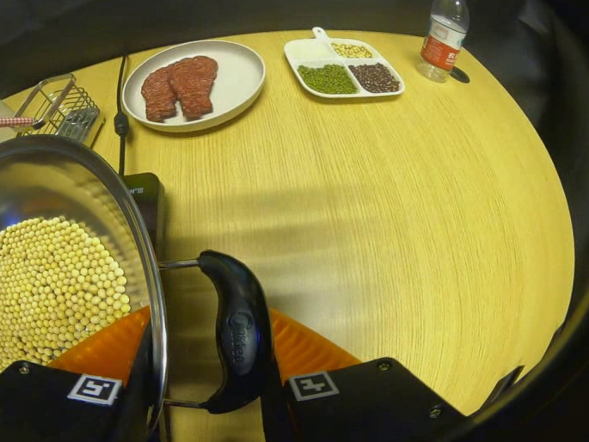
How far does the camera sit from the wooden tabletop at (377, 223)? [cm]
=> approx. 28.7 cm
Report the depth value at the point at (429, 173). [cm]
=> approx. 31.3 cm
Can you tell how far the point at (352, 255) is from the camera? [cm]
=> approx. 27.4 cm
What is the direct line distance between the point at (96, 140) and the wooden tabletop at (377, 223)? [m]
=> approx. 0.384 m
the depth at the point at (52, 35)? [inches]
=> approx. 9.1 in
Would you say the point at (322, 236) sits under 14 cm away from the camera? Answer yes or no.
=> no
